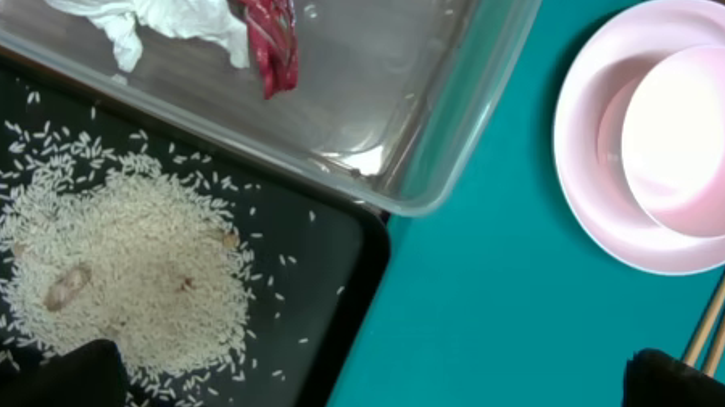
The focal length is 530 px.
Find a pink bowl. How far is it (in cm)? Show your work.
Position in the image: (706, 153)
Endpoints: (707, 45), (707, 237)
Span in pixels = 237 - 45 = 192 px
Real span ~ 12.2 cm
Distance from the camera = focal length * real span / span in pixels = 530 * 12.2 / 192 = 33.7 cm
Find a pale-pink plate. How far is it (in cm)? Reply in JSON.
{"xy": [667, 24], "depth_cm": 35.0}
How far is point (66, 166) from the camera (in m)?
0.31
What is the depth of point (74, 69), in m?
0.21
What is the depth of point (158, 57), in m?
0.31
